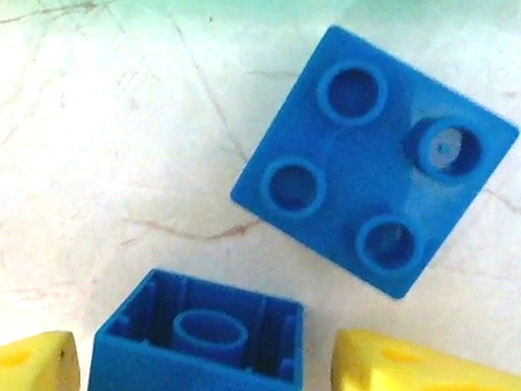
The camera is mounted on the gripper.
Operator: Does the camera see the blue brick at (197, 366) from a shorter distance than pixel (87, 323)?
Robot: Yep
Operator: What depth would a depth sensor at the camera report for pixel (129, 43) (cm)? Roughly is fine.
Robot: 10
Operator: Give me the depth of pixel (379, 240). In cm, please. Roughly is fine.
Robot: 8
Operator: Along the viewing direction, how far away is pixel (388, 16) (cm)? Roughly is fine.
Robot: 9
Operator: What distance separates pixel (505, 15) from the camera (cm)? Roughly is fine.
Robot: 9
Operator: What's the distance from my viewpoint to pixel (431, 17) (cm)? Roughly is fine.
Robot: 9
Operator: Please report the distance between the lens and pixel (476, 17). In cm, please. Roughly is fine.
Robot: 9
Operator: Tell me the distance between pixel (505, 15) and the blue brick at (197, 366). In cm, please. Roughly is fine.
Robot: 8
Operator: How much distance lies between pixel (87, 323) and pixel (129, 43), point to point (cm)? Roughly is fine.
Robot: 6
